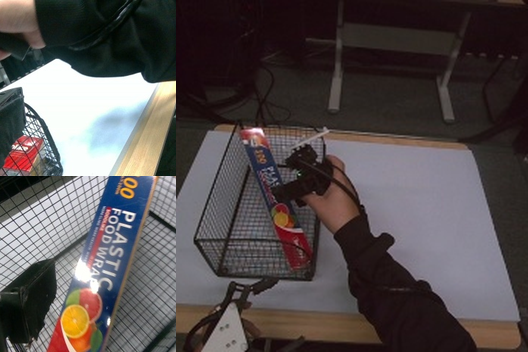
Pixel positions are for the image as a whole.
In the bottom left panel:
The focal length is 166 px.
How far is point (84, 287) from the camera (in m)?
0.163
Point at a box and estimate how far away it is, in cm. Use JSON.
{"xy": [114, 246], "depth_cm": 16.6}
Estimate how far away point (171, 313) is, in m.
0.240
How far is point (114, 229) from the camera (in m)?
0.169
